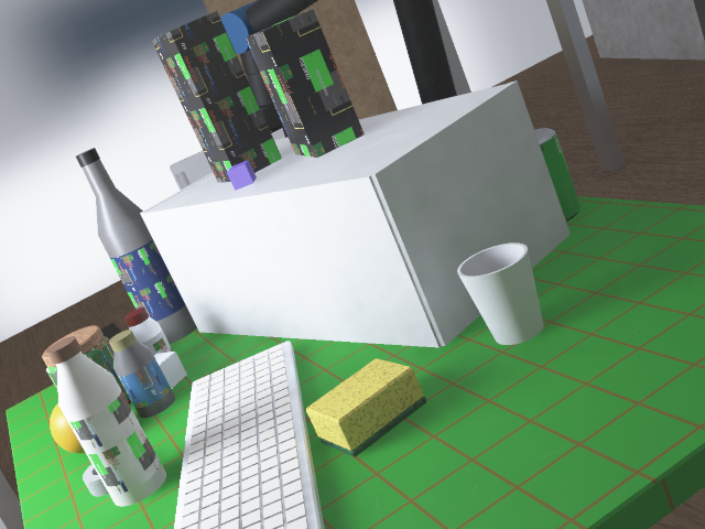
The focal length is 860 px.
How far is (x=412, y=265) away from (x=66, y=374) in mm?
352

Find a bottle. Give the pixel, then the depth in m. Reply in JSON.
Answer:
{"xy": [140, 375], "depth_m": 1.008}

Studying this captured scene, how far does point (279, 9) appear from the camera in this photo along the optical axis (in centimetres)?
129.3

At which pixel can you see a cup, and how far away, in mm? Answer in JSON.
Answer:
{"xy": [505, 292], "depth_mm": 804}

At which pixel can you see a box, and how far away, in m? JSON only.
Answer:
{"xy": [216, 96], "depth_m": 1.086}

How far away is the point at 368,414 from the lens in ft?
2.485

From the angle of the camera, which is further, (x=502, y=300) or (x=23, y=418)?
(x=23, y=418)

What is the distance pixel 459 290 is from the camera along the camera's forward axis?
90.4 centimetres

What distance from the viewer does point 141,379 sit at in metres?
1.010

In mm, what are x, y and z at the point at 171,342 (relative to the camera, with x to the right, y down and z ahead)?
(-268, 115, 1254)

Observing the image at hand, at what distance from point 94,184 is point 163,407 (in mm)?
364

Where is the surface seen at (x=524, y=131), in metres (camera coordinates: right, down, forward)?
(0.195, -0.151, 0.983)

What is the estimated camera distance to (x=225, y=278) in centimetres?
112.0

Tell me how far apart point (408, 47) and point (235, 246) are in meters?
0.377

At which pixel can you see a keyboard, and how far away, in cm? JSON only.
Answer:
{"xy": [249, 450], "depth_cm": 80.5}

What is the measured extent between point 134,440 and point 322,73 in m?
0.478

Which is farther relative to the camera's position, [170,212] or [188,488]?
[170,212]

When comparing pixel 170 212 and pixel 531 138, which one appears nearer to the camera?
pixel 531 138

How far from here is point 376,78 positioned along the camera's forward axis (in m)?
2.650

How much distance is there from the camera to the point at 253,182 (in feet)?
3.477

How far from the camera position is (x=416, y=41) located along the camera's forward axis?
1172 mm
